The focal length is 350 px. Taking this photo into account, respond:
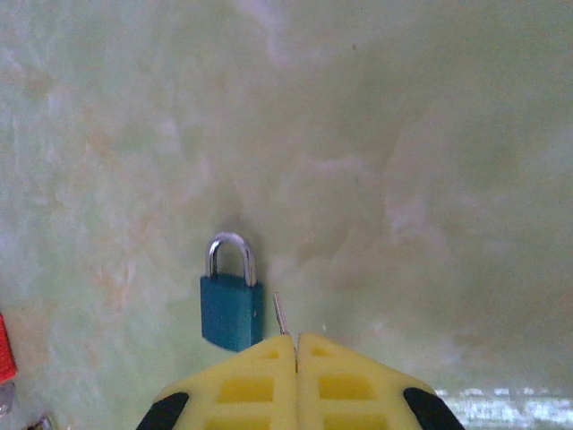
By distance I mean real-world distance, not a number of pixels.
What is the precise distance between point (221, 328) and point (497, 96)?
4.34 inches

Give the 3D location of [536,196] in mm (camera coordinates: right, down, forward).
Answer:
(59, -5, 83)

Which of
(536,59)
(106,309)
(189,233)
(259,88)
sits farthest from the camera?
(106,309)

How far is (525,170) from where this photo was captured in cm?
8.3

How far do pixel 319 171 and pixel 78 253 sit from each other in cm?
14.6

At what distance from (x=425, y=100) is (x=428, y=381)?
0.08 metres

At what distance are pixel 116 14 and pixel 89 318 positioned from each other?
5.92 inches

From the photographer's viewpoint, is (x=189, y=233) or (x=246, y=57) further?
(x=189, y=233)

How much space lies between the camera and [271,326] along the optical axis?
0.13 m

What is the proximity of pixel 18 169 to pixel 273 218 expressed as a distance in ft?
0.57

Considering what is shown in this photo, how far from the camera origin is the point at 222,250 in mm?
133

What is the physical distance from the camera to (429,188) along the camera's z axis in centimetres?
9.4

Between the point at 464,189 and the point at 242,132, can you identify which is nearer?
the point at 464,189

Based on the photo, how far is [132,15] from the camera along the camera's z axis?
0.451ft

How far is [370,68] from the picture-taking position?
9.7 cm

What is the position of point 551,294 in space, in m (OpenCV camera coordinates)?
(0.064, 0.019, 0.084)

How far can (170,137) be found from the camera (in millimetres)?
137

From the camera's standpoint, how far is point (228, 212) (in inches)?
5.08

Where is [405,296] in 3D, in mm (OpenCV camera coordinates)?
(34, 24, 102)

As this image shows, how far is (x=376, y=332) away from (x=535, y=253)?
0.05 metres

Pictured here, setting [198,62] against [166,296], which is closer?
[198,62]

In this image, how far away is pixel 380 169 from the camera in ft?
0.33

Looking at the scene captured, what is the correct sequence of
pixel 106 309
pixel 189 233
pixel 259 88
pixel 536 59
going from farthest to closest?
pixel 106 309, pixel 189 233, pixel 259 88, pixel 536 59
